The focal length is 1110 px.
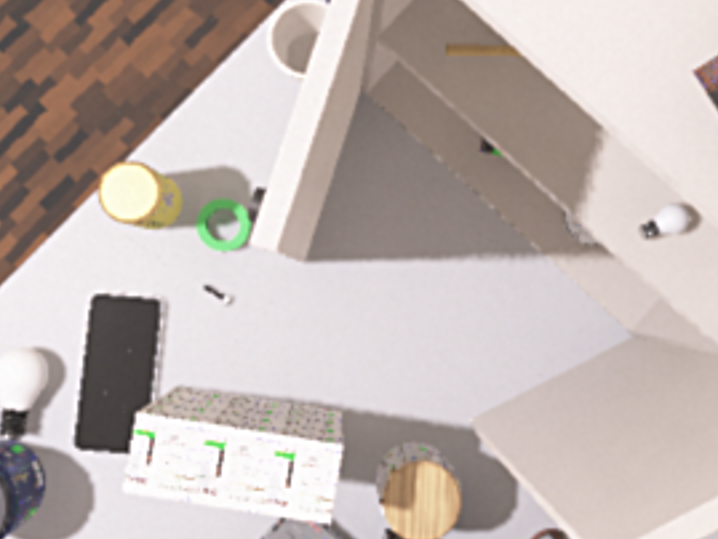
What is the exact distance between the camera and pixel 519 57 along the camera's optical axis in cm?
79.7

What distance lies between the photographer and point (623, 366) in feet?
3.117

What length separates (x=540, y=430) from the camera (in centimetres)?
87.0

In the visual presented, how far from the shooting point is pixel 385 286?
3.477ft

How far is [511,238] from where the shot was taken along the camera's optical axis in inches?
41.84

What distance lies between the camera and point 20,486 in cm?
96.8

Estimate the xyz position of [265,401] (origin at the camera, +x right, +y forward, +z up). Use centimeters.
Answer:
(-8.5, 103.9, -11.9)

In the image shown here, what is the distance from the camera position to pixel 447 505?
960 millimetres

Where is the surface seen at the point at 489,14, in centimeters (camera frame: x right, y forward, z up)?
(6.6, 54.7, 12.8)

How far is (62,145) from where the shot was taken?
1963 millimetres

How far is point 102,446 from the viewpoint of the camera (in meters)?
1.045
